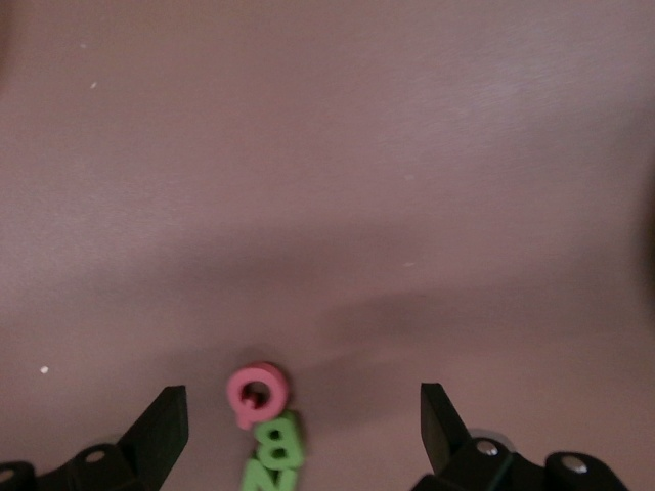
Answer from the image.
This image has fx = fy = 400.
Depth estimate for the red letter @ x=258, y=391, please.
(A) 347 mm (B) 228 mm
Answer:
B
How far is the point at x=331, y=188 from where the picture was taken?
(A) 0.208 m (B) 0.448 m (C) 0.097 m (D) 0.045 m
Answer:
A
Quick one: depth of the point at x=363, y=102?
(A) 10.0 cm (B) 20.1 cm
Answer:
B
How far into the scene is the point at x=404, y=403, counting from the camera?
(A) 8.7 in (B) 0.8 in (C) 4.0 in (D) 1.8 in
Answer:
A
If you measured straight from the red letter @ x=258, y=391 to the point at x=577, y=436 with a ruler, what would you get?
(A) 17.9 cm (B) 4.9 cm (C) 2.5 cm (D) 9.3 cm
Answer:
A
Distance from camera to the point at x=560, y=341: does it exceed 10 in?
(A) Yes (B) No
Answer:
B
